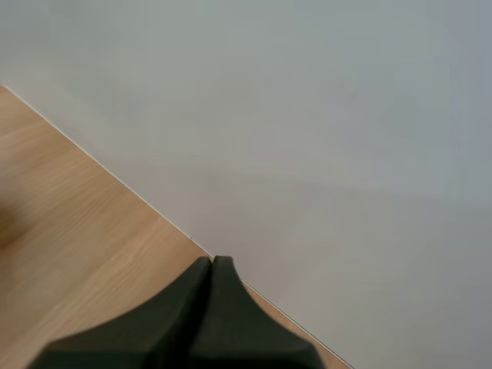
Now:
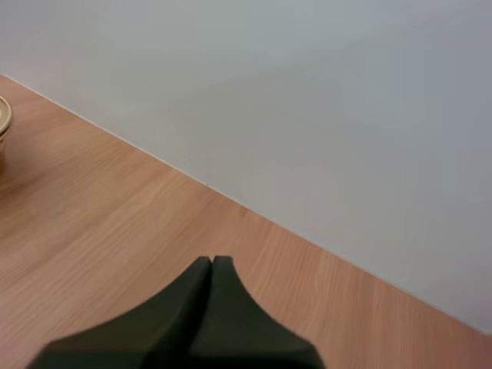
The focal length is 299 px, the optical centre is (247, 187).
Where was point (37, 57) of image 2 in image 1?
[33, 82]
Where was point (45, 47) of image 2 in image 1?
[40, 77]
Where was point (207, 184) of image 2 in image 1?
[192, 237]
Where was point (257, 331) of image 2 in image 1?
on the gripper
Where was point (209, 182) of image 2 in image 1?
[193, 236]
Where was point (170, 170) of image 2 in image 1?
[157, 218]
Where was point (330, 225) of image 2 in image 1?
[299, 307]
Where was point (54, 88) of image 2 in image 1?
[51, 112]
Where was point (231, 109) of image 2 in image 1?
[215, 192]
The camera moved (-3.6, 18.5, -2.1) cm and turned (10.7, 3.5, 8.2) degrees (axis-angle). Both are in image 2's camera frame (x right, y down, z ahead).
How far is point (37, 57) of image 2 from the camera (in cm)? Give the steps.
In image 1: (33, 82)
Lens distortion: small
With the camera's turn undone = (33, 82) rotated by (-10.7, -3.5, -8.2) degrees = (4, 170)
Shift in y = 170 - 57 = 113 px
Pixels from centre = 170 - 187 = -17 px
Depth = (focal length · move down - pixels from centre · move ahead) / shift = (299 · 18.5 - (-17) · (-2.1)) / 113 = (5531.5 - 35.7) / 113 = 5495.8 / 113 = 48.6 cm
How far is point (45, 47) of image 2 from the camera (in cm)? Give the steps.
In image 1: (40, 77)
Lens distortion: small
With the camera's turn undone = (40, 77) rotated by (-10.7, -3.5, -8.2) degrees = (11, 165)
Shift in y = 165 - 47 = 118 px
Pixels from centre = 165 - 187 = -22 px
Depth = (focal length · move down - pixels from centre · move ahead) / shift = (299 · 18.5 - (-22) · (-2.1)) / 118 = (5531.5 - 46.2) / 118 = 5485.3 / 118 = 46.5 cm
